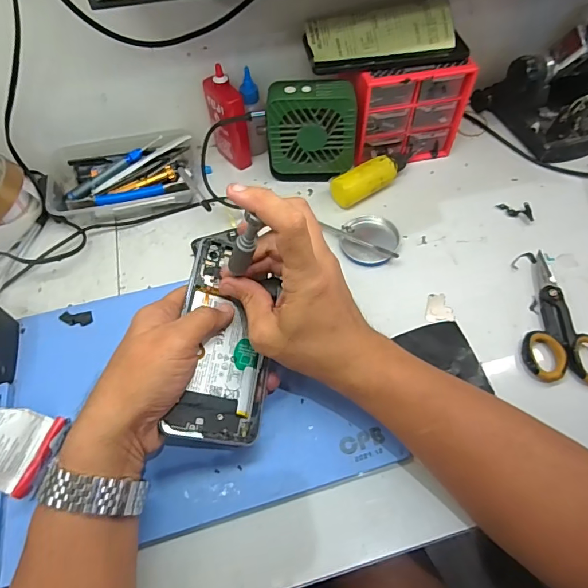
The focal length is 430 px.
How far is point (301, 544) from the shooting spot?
0.33 metres

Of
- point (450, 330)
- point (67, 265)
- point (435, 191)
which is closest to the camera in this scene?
point (450, 330)

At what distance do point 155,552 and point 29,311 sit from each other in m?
0.26

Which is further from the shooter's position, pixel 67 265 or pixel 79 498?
pixel 67 265

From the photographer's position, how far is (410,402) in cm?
30.7

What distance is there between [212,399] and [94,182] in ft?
1.03

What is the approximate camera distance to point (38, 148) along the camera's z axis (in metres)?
0.50

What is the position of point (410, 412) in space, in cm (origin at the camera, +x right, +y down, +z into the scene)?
(8.2, 8.3, 30.8)

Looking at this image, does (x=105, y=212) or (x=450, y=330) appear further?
(x=105, y=212)

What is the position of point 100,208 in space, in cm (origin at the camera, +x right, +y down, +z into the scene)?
(-21.6, -9.6, 48.5)

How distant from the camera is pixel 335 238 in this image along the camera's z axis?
47.8 cm

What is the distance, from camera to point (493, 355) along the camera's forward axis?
0.41 m

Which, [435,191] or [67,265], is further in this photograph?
[435,191]

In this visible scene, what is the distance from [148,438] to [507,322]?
33.8 centimetres

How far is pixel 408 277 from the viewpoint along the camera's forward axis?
1.492 ft

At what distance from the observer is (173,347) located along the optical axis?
0.975 ft

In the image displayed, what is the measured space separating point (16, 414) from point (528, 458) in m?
0.38

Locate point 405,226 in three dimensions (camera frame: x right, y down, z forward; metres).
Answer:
(0.128, -0.077, 0.491)

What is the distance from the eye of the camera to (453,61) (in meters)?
0.45

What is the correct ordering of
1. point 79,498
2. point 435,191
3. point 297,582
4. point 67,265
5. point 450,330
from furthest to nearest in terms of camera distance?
point 435,191 > point 67,265 > point 450,330 > point 297,582 > point 79,498

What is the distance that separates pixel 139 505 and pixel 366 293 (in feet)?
0.88

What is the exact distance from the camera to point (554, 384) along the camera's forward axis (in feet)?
1.28

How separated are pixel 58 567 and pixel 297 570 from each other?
6.22 inches
